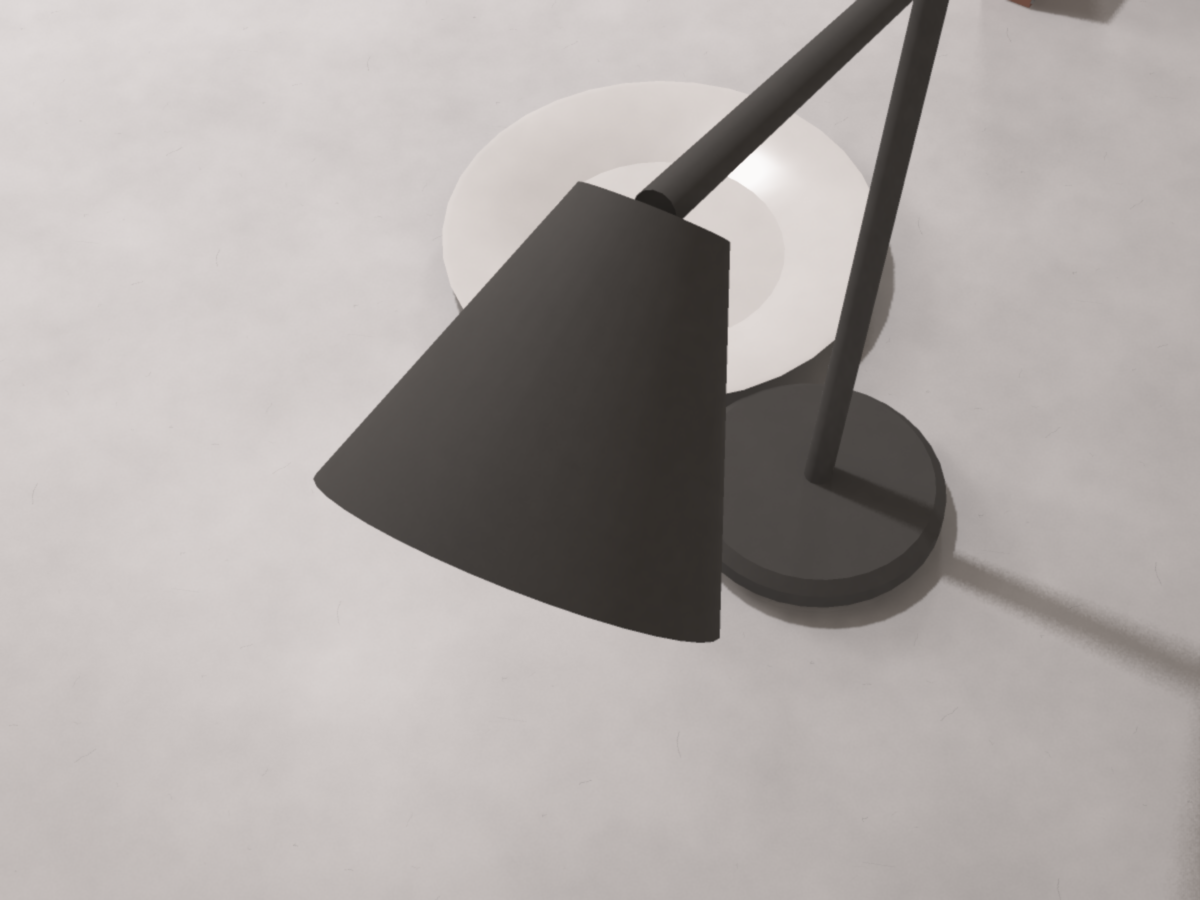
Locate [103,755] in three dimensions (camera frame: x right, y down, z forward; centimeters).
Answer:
(-19.4, 11.9, 68.4)

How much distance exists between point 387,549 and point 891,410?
0.224 meters

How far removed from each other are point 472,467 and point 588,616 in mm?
42

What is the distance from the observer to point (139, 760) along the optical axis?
683 mm

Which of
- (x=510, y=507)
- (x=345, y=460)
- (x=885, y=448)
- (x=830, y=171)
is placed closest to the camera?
(x=510, y=507)

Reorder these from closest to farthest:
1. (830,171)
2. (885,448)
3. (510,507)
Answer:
(510,507)
(885,448)
(830,171)

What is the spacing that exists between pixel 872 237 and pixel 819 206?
0.190 metres

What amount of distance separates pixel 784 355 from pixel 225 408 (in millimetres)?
251

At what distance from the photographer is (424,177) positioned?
872 mm

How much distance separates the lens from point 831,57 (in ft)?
1.631

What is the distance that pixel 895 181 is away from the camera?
636mm

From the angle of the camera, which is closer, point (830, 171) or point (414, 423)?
point (414, 423)

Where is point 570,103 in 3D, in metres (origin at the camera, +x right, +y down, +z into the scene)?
(-0.015, -0.173, 0.877)

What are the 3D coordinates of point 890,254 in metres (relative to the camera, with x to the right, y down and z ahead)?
(0.138, -0.093, 0.834)

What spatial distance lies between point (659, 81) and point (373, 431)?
51.4 centimetres

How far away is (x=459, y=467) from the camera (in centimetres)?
39.0

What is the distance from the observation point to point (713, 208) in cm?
84.9

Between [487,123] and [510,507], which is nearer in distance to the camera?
[510,507]

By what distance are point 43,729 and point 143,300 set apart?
22.6 cm

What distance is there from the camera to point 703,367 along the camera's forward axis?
40.9 centimetres

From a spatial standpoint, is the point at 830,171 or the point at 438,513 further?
the point at 830,171

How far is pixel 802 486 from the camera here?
732 mm

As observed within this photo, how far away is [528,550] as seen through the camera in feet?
1.257
